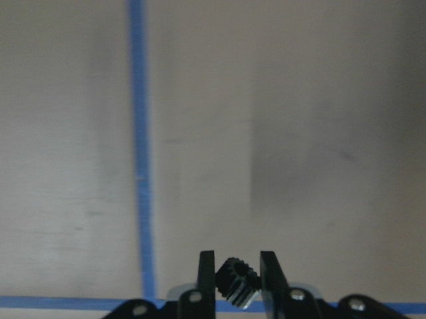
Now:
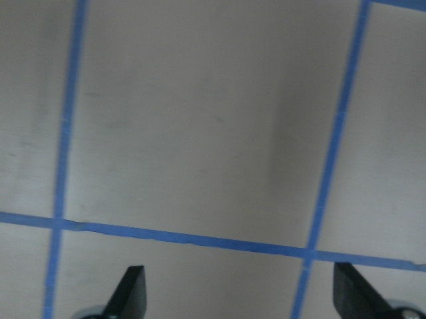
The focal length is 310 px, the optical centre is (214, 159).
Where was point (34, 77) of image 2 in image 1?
[91, 127]
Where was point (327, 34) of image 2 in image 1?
out of view
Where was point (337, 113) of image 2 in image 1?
out of view
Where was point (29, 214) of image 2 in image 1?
[111, 297]
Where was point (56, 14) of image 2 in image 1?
[108, 34]
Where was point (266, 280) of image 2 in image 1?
out of view
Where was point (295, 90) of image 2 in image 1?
out of view
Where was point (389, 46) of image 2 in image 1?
out of view
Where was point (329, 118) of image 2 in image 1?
out of view
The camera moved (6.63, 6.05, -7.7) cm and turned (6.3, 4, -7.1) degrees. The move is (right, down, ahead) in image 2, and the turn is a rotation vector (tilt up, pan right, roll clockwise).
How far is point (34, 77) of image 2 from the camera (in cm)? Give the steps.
Same point in image 1: (91, 127)
Lens distortion: small
Without the rotation = (91, 127) rotated by (-6.3, -4, 7.1) degrees = (69, 144)
Parallax in y = 144 - 77 = 67 px
Pixels from centre = 144 - 159 = -15 px
Depth = (focal length * move down - pixels from centre * move ahead) / parallax = (310 * 6.05 - (-15) * (-7.7)) / 67 = (1875.5 - 115.5) / 67 = 1760 / 67 = 26.3 cm
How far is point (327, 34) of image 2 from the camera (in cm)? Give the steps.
Same point in image 1: out of view, so can't triangulate
Depth by eye ~ 26.7 cm
